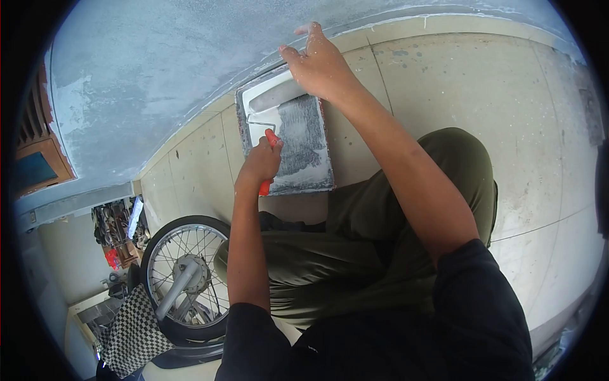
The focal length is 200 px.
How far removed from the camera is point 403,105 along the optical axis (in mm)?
421

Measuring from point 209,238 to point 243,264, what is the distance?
52.6 centimetres

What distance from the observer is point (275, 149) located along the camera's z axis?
1.384ft

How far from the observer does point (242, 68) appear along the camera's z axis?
445 millimetres

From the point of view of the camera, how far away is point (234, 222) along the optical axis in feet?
1.10

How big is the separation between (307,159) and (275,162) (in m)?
0.15

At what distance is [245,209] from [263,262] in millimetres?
107

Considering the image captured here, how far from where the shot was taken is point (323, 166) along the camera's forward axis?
19.83 inches

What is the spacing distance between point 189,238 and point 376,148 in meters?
0.82

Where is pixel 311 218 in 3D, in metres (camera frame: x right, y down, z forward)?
(-0.005, 0.091, 0.595)

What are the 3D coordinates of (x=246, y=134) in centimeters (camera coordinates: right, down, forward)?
(-21.2, -17.2, 57.7)

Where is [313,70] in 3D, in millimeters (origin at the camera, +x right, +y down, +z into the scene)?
(1, -134, 193)

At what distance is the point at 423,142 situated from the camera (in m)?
0.28

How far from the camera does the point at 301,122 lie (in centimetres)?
52.0

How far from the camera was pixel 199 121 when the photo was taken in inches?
28.58

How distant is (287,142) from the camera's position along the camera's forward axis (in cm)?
54.6
